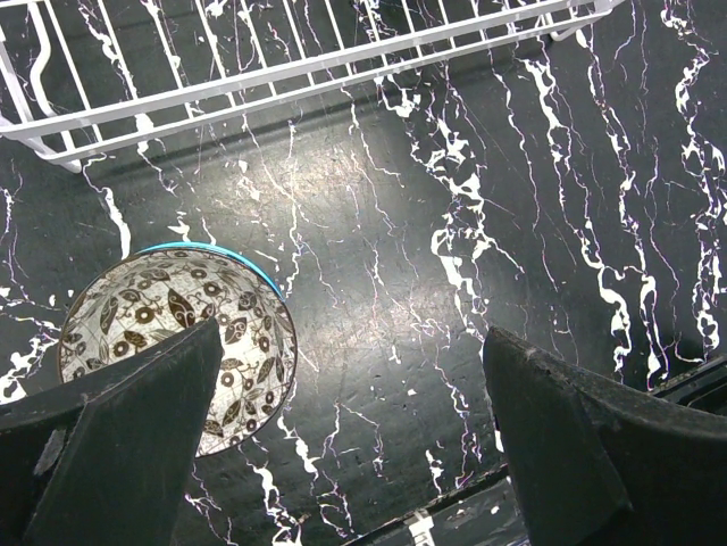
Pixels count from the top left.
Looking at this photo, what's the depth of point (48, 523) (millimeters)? I'd say 69 millimeters.
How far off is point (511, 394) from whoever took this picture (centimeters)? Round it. Around 12 centimeters.
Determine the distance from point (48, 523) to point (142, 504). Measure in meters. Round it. Best guess: 0.03 meters.
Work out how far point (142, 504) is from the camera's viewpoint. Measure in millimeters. 96 millimeters or so.
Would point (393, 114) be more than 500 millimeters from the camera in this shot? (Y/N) N
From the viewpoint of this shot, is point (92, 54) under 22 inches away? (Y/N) Y
